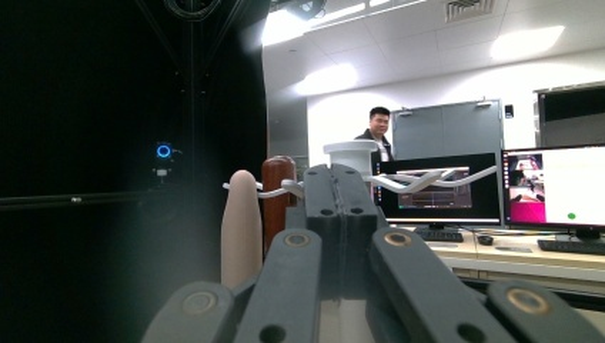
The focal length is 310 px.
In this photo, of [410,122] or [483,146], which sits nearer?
[483,146]

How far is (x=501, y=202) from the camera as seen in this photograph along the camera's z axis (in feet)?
4.630

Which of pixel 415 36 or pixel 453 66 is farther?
pixel 453 66

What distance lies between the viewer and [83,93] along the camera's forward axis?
3.743ft

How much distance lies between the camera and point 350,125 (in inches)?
181.73

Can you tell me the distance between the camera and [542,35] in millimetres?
3359

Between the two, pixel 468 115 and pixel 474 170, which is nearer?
pixel 474 170

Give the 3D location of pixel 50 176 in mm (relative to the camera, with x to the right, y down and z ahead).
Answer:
(-847, 16, 1039)

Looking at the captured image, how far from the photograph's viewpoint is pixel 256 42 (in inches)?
56.94

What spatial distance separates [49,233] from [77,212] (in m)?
0.106

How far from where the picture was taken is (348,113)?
4647 millimetres

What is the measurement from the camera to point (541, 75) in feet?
12.089

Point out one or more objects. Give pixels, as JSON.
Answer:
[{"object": "dark brown handle", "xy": [276, 175]}, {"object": "crown", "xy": [353, 153]}, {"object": "person", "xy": [378, 132]}]

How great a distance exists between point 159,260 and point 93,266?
27.8 centimetres

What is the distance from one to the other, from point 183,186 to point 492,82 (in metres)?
4.029

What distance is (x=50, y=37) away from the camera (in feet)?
3.472

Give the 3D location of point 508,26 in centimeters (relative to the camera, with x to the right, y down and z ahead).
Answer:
(219.3, -153.1, 323.9)

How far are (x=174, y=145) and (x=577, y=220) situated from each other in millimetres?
1772
